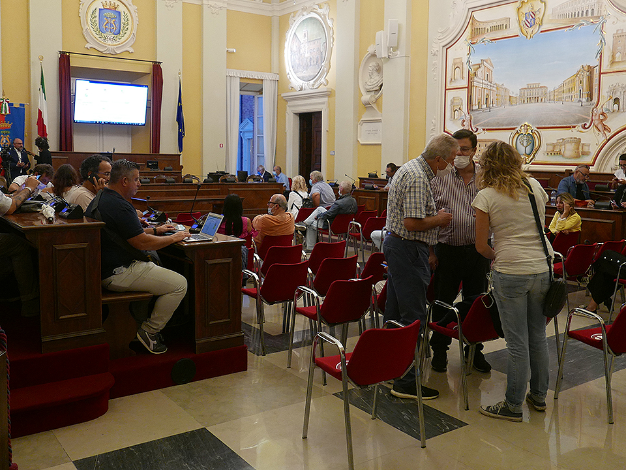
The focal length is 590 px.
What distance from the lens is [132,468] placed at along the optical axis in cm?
270

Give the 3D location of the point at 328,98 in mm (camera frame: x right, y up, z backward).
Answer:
(382, 3203, -13976)

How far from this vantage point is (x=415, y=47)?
1189 cm

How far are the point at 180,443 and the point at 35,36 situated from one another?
11.8m

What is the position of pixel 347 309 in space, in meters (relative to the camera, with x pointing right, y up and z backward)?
(0.22, -0.47, -3.74)

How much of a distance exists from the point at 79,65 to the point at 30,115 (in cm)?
148

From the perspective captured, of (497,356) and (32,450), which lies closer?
(32,450)

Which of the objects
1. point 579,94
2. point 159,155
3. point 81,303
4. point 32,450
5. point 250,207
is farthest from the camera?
point 159,155

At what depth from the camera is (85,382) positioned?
328 centimetres

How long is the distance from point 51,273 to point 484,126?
8868 mm

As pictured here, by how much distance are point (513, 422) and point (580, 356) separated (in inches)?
54.6

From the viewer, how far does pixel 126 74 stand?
1379 centimetres

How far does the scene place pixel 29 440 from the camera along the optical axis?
296 centimetres

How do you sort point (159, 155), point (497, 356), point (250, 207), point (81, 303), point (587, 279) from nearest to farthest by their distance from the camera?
point (81, 303)
point (497, 356)
point (587, 279)
point (250, 207)
point (159, 155)

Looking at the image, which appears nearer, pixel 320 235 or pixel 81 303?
pixel 81 303

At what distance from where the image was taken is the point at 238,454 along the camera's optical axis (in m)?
2.83

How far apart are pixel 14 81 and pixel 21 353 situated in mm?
10724

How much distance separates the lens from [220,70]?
568 inches

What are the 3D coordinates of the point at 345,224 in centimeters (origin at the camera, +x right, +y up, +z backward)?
(44, 14, -797)

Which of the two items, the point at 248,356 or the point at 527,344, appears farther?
the point at 248,356

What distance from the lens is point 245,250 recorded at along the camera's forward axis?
17.5 ft

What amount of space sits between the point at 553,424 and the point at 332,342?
134 centimetres

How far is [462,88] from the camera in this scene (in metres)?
11.0
